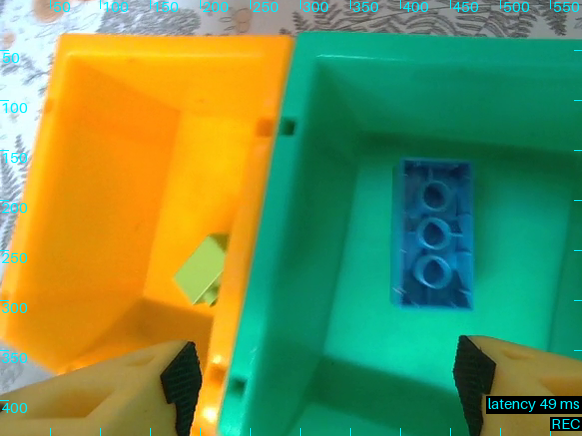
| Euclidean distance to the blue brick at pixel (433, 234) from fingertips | 82 millimetres |
